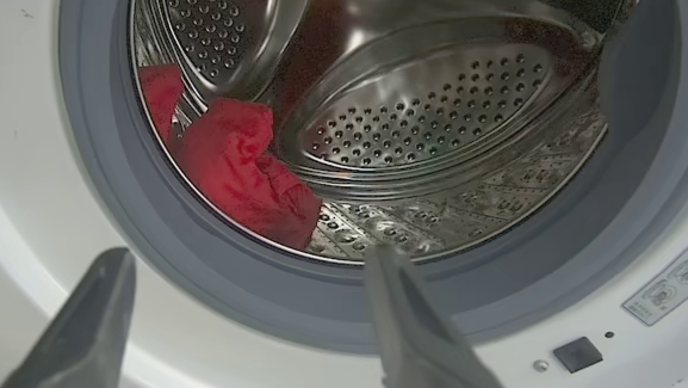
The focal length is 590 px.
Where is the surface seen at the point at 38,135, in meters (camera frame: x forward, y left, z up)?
(0.336, 0.184, 0.036)

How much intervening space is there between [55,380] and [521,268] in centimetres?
34.7

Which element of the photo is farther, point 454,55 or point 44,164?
point 454,55

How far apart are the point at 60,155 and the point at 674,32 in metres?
0.333

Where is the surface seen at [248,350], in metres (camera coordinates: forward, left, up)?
(0.410, 0.068, -0.112)

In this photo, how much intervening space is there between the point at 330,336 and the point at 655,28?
253 millimetres

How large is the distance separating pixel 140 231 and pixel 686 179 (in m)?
0.307

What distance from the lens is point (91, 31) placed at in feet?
0.994

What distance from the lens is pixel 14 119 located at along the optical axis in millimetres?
331

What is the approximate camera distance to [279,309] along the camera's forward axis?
1.268ft

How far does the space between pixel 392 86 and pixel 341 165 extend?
0.121 meters

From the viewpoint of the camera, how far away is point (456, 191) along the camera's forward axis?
2.458 feet

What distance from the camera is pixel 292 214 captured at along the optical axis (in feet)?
1.762

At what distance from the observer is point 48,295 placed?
382 mm

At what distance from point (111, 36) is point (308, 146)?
1.511ft

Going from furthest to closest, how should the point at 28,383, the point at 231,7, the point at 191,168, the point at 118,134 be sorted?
the point at 231,7 → the point at 191,168 → the point at 118,134 → the point at 28,383

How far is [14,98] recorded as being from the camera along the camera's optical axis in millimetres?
324

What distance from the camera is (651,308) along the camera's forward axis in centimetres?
36.9

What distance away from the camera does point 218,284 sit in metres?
0.380

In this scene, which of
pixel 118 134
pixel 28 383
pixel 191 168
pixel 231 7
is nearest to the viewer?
pixel 28 383

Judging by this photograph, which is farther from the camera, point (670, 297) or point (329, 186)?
point (329, 186)

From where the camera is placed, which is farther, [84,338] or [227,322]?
[227,322]

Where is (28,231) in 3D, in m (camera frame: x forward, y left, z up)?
(0.369, 0.211, -0.024)
